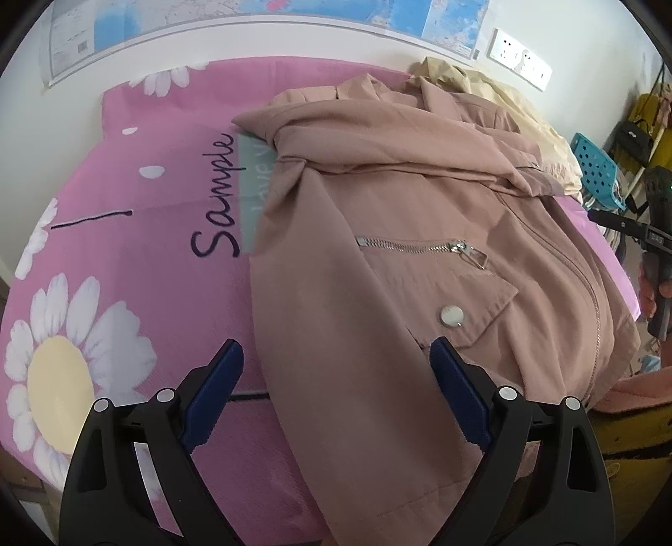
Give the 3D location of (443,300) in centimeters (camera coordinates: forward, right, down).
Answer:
(14.6, 6.4, 1.8)

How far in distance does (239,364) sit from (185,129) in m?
0.31

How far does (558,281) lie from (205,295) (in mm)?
246

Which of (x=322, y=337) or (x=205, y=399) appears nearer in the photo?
(x=205, y=399)

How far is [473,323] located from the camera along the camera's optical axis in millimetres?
134

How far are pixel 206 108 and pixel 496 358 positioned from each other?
51.5 cm

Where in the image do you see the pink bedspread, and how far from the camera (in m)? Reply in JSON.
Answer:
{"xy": [139, 269], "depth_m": 0.137}

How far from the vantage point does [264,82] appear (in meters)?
0.35

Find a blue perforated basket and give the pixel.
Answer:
(597, 168)

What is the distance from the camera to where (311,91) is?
0.29 m

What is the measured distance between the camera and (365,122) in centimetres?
20.4

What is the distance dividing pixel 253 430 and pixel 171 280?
0.334 ft

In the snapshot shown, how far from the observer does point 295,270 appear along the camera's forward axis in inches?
5.27

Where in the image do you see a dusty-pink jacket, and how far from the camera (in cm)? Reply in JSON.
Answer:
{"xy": [399, 235], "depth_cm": 17.3}

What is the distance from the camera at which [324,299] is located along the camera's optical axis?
12.1 cm

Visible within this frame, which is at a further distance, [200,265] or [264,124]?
[264,124]

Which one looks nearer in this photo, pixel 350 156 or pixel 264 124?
pixel 350 156

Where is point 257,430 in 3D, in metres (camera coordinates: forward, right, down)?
(0.104, -0.039, 0.077)

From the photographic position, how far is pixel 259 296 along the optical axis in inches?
5.30

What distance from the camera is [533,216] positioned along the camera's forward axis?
22.6cm
